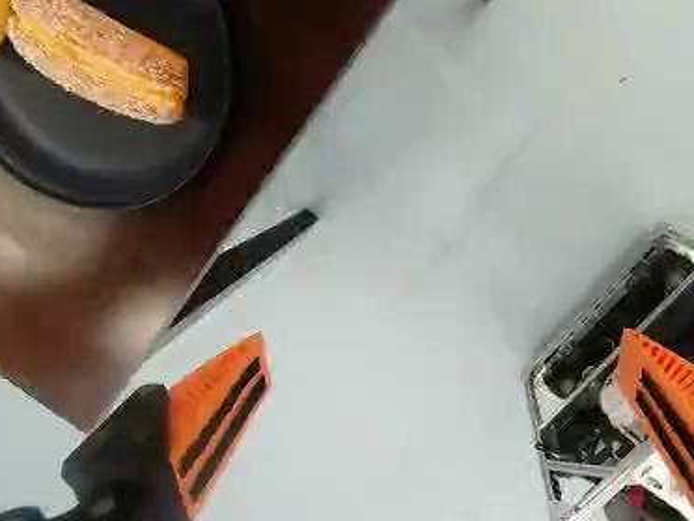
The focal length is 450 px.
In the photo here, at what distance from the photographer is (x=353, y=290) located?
4.162ft

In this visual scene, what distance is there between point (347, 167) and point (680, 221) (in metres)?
0.860

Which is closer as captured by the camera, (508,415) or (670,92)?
(670,92)

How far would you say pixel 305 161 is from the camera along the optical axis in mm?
1175

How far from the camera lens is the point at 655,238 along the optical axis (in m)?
0.999

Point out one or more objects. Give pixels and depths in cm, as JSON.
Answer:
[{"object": "long roll", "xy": [101, 55], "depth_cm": 36.3}, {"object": "floor", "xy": [388, 238], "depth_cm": 119.4}]

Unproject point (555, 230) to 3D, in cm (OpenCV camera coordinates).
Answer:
(53.9, -7.8, 108.1)

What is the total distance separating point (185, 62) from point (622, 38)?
0.974m

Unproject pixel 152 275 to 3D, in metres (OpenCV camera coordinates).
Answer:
(-0.184, 0.014, 0.486)

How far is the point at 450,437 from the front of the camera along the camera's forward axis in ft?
4.496

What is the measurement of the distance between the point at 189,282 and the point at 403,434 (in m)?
1.110

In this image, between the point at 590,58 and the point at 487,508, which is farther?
the point at 487,508

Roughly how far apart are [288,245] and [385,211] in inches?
11.14

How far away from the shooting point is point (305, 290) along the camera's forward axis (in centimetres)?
130.0

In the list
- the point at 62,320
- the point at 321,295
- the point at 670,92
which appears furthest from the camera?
the point at 321,295

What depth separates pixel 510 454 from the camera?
1.345 metres

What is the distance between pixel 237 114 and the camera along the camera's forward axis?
412 millimetres

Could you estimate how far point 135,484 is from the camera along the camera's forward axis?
12.3 cm
